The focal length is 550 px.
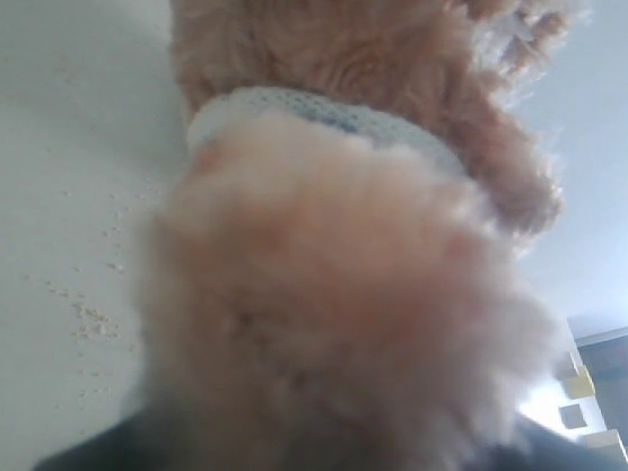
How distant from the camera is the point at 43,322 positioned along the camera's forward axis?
0.258 metres

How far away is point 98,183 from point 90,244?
3.9 cm

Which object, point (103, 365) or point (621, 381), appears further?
point (621, 381)

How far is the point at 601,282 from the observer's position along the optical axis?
5.724 feet

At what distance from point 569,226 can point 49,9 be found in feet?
4.168

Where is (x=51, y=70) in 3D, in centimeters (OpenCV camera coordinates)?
(-14.8, -9.3, 31.4)

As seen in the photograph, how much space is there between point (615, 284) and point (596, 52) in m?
1.171

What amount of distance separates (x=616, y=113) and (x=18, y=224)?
97.8 centimetres

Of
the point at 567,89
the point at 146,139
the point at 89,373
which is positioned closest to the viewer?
the point at 89,373

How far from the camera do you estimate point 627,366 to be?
2814 mm

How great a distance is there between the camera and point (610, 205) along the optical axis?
126.1 centimetres

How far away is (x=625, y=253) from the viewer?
5.039 feet

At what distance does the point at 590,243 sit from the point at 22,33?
56.70 inches

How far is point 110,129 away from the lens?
0.338 m

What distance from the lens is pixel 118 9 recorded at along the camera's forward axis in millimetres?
387

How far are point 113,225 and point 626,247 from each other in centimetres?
152.3

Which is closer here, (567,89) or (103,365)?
(103,365)

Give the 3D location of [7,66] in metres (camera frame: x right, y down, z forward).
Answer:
(-0.159, -0.088, 0.290)

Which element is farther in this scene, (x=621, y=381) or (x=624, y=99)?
(x=621, y=381)

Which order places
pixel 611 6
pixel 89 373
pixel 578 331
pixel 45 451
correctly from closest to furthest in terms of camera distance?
pixel 45 451, pixel 89 373, pixel 611 6, pixel 578 331

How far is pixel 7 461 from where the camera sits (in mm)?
226

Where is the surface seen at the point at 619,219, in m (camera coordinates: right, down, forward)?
(0.732, -0.039, 1.335)

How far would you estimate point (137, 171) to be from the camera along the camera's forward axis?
0.347m
